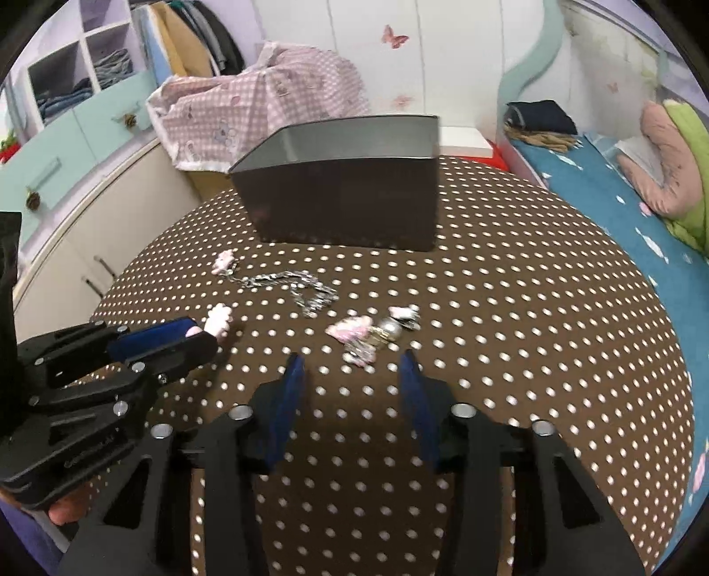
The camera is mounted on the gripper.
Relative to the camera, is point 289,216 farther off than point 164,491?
Yes.
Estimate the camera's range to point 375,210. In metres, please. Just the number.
0.165
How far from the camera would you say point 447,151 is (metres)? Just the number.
1.004
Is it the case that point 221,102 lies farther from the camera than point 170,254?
Yes.
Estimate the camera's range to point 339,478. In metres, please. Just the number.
0.104
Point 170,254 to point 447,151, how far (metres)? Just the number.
1.126
